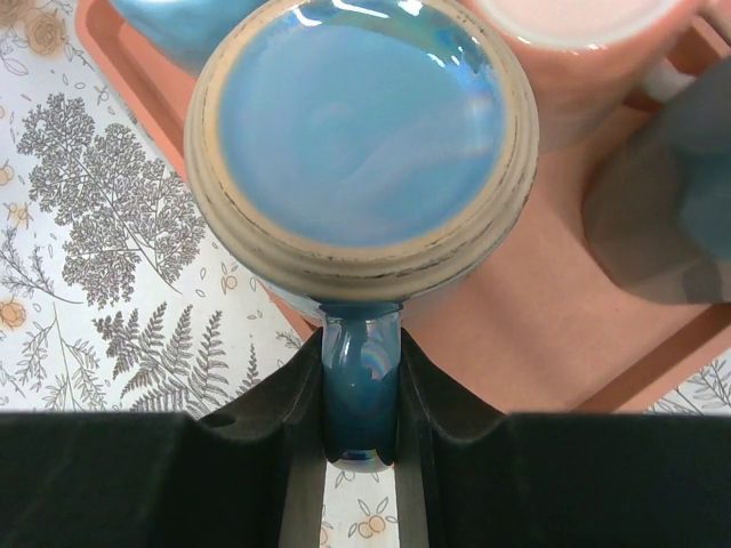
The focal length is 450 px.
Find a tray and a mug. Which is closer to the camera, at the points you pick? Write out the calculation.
Tray: pixel (537, 333), depth ≈ 22.1 cm
Mug: pixel (361, 131), depth ≈ 9.6 cm
Comparison: 9.6 < 22.1
Closer: mug
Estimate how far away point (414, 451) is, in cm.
8.1
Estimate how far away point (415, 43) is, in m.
0.099
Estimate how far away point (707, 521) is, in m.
0.029
